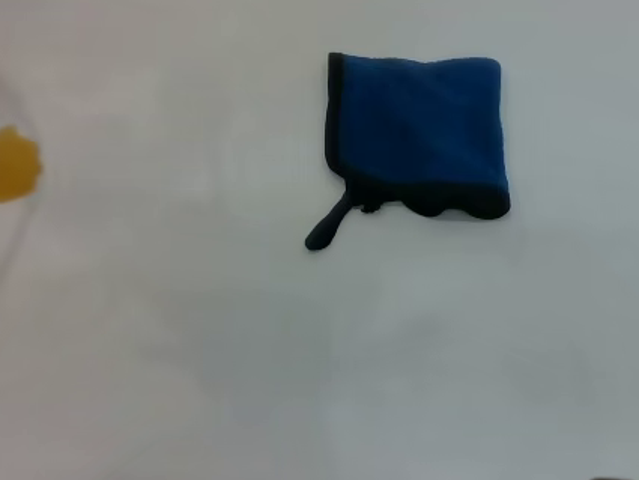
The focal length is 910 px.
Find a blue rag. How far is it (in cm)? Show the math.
Location: (412, 128)
Edge pixels: (327, 152), (503, 158)
Apparent size = sqrt((503 - 327)^2 + (158 - 152)^2) = 176 px
Actual size: about 11.0 cm
Depth = focal length * actual size / apparent size = 910 * 11.0 / 176 = 56.9 cm
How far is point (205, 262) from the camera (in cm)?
53.7
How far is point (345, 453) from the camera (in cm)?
49.2
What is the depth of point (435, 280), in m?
0.54
